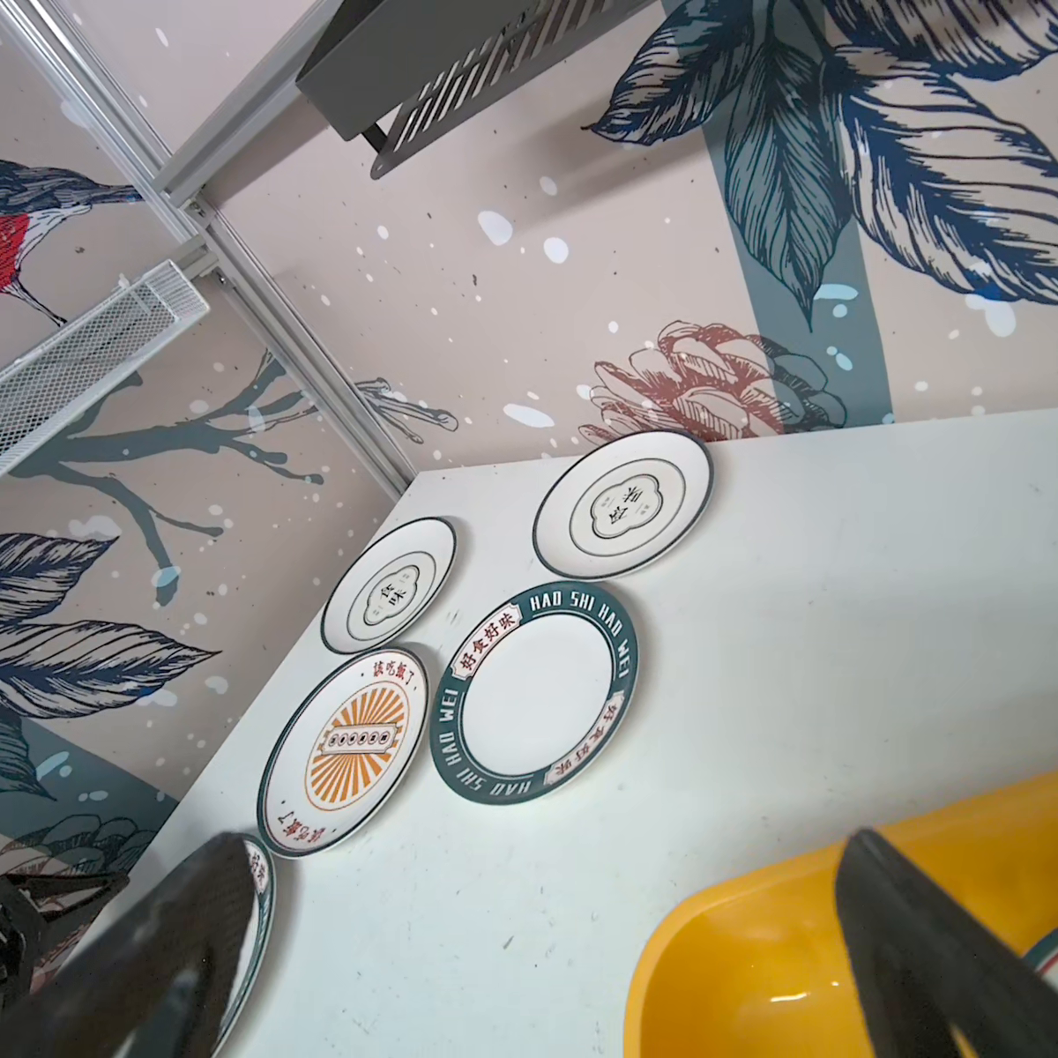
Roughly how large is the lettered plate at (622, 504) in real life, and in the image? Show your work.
Physical size: about 18.0 cm
Edges: (536, 552), (709, 458)
Size in pixels = sqrt((709 - 536)^2 + (552 - 458)^2) = 197 px
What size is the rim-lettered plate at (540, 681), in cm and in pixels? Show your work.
Physical size: about 18.1 cm
Edges: (453, 789), (614, 596)
Size in pixels = sqrt((614 - 453)^2 + (789 - 596)^2) = 251 px
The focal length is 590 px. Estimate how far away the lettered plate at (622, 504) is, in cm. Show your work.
Depth = focal length * physical size / size in pixels = 590 * 18.0 / 197 = 53.9 cm
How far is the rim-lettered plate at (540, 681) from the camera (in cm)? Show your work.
Depth = focal length * physical size / size in pixels = 590 * 18.1 / 251 = 42.5 cm
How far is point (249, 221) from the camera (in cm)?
67.0
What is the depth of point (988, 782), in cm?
28.9
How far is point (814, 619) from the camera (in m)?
0.394
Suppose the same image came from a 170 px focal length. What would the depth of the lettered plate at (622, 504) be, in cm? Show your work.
Depth = focal length * physical size / size in pixels = 170 * 18.0 / 197 = 15.5 cm
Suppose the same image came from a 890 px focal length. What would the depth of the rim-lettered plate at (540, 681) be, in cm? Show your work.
Depth = focal length * physical size / size in pixels = 890 * 18.1 / 251 = 64.2 cm
